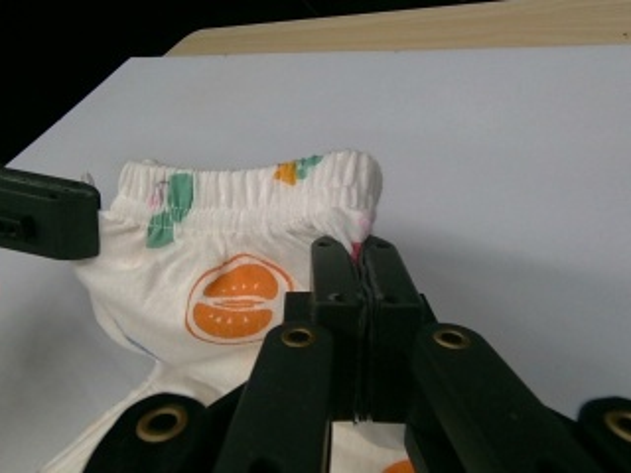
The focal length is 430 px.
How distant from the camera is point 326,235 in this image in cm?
10.8

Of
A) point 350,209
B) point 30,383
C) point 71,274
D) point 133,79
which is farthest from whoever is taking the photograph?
point 133,79

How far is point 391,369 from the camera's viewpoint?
0.246ft

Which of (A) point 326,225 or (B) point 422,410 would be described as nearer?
(B) point 422,410

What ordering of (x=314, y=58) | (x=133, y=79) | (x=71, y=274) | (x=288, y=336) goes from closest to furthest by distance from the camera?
(x=288, y=336)
(x=71, y=274)
(x=314, y=58)
(x=133, y=79)

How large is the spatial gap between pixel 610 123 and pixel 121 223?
0.682 ft

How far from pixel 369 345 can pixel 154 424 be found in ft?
0.12

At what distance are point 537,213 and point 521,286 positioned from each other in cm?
3.6

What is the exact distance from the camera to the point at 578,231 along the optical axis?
6.51 inches

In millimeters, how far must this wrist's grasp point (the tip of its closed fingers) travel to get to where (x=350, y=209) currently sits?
15

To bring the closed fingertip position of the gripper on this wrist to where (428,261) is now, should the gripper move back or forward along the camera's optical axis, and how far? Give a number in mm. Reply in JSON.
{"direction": "forward", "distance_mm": 70}

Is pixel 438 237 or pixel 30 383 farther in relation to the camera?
pixel 30 383

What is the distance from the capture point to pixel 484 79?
246 millimetres

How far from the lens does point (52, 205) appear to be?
0.14m

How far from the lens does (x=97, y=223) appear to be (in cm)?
14.2

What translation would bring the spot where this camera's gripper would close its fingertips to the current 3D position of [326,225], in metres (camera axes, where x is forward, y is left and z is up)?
(-0.003, 0.004, 0.009)

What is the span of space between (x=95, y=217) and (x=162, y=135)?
0.25 m

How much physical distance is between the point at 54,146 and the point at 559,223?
492mm

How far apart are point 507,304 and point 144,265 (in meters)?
0.13

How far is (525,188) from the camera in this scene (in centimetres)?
18.8

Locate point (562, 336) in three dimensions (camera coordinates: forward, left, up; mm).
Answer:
(144, -82, -33)

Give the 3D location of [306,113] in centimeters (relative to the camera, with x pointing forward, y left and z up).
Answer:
(30.0, 0.6, 8.6)

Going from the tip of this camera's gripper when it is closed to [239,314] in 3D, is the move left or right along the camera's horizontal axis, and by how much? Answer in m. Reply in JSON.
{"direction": "left", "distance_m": 0.028}

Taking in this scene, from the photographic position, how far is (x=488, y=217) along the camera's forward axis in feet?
0.61

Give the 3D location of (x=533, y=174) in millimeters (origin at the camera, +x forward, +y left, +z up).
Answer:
(191, -96, 28)

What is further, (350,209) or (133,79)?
(133,79)

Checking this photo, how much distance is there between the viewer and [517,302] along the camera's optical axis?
15.7 centimetres
